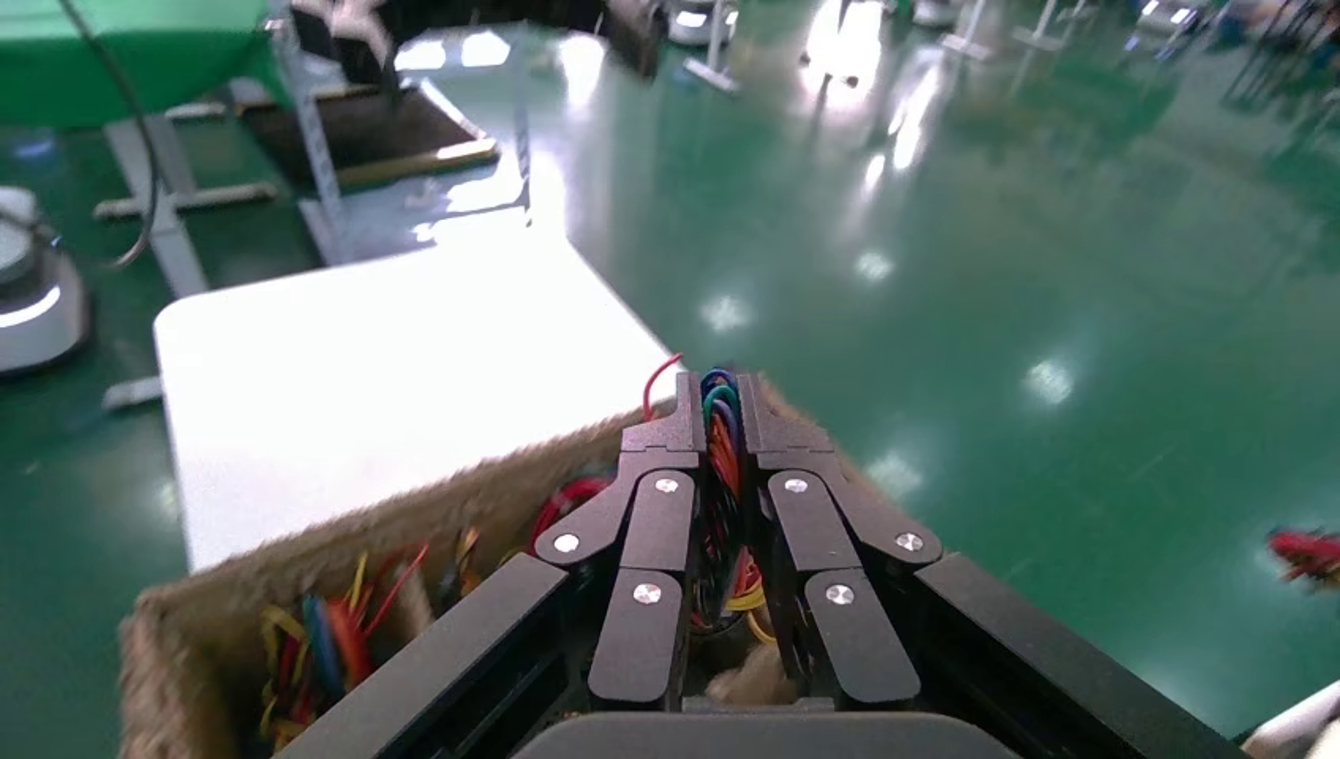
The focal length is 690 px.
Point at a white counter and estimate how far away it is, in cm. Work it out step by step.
Pixel: (395, 380)
Endpoints: (171, 442), (604, 282)
Size in the image = √((604 - 171)² + (442 - 282)²) = 462 px
True size ≈ 57.3 cm
Depth = focal length × true size / size in the image = 690 × 57.3 / 462 = 85.6 cm
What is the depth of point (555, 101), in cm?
323.9
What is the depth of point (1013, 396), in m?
1.944
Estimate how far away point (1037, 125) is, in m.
3.435
